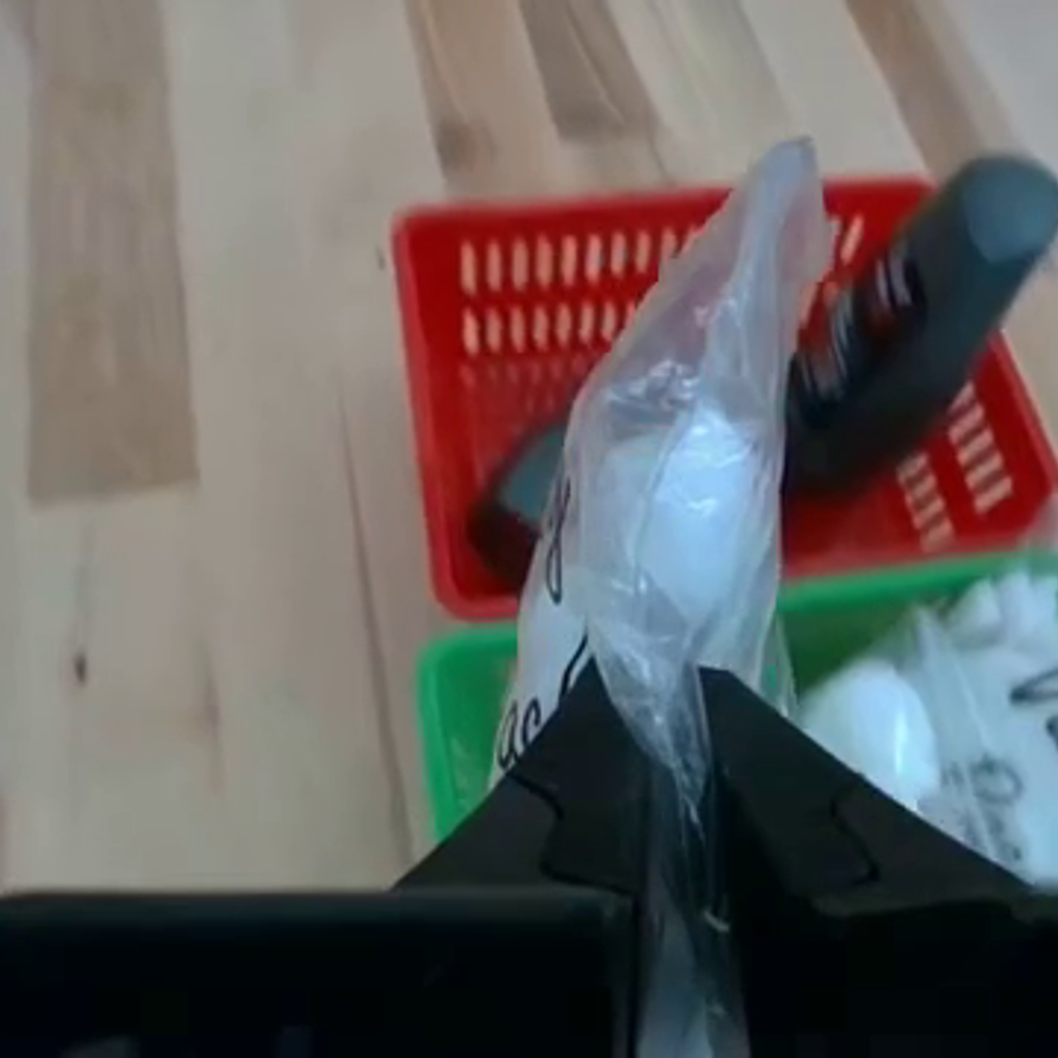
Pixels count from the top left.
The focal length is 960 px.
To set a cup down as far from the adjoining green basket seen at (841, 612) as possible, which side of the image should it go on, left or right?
Left

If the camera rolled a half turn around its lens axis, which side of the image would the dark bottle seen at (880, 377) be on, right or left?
Left

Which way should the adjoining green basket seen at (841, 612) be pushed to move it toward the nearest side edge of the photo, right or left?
Right

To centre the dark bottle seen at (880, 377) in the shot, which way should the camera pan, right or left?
Right

